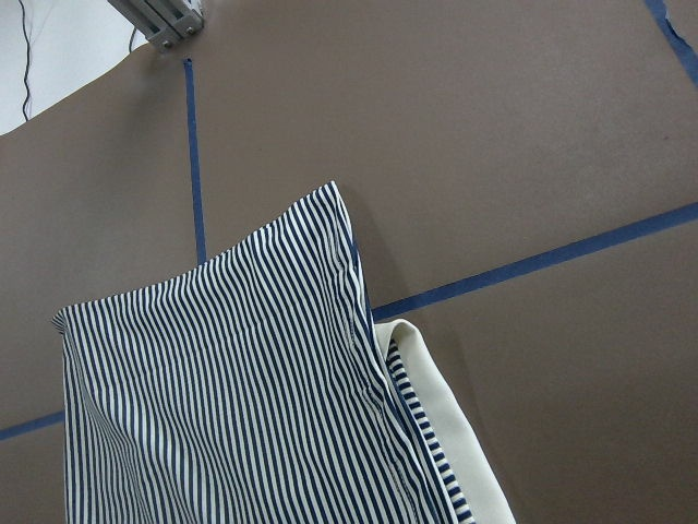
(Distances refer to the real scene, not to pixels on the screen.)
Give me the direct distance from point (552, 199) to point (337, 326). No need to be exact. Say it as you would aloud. one hundred seventy millimetres
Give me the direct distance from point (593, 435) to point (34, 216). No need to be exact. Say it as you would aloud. six hundred three millimetres
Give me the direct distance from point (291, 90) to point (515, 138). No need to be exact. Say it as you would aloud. two hundred eighteen millimetres
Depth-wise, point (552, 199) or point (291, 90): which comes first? point (552, 199)
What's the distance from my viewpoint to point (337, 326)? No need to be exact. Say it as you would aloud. three hundred fifty-seven millimetres
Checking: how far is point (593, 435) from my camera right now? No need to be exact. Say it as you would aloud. two hundred eighty-two millimetres
